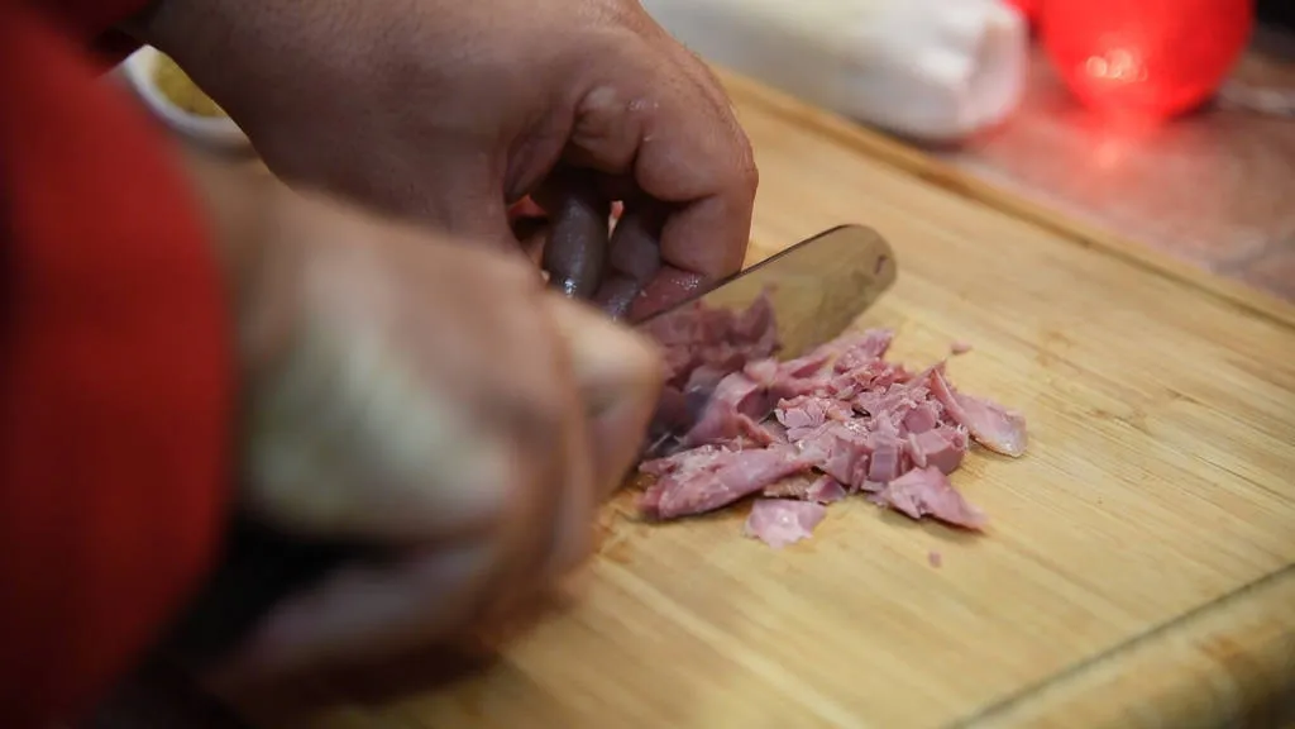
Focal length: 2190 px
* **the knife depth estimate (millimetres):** 719
